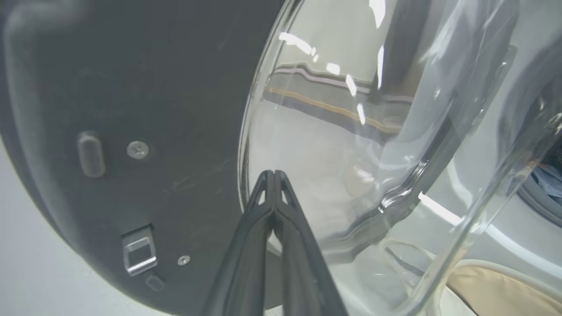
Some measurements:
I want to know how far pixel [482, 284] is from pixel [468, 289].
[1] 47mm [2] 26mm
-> 2
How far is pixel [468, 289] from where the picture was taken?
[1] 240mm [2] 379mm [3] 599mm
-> 2
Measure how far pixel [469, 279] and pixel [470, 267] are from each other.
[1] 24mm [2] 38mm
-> 1
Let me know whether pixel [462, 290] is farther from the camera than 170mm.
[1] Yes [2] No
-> 1
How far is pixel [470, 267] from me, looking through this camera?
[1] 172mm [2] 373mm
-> 2
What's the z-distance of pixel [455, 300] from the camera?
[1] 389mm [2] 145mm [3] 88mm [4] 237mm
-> 1
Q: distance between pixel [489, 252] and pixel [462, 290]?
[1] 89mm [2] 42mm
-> 1
